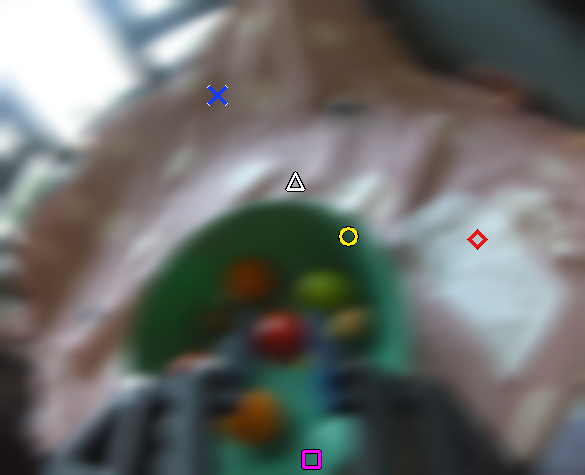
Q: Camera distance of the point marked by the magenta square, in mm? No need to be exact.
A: 107 mm
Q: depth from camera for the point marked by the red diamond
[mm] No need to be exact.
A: 182 mm
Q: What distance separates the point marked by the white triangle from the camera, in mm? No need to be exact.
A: 307 mm
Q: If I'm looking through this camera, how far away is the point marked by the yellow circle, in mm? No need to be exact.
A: 153 mm
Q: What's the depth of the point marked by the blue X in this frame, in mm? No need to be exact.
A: 426 mm
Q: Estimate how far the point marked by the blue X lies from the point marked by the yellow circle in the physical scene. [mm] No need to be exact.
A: 440 mm
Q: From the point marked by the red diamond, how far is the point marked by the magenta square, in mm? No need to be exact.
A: 225 mm
